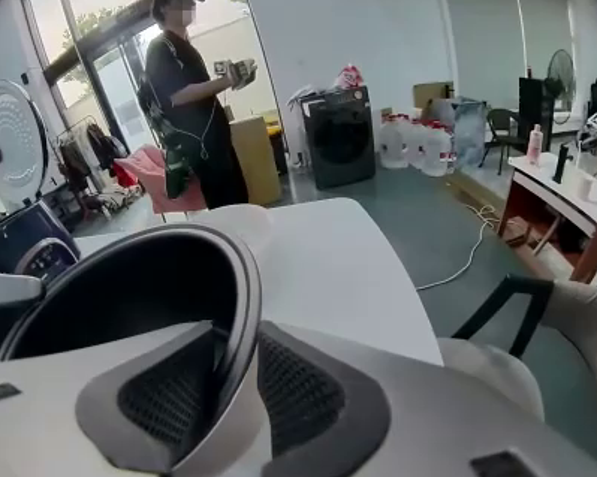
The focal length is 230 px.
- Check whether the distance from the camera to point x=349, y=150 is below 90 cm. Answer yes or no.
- no
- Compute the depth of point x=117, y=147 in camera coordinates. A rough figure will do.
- about 235 cm
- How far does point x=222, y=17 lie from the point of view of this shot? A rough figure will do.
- about 192 cm
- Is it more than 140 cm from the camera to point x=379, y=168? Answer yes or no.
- yes
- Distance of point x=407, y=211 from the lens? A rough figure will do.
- about 179 cm
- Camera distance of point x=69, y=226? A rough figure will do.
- about 254 cm
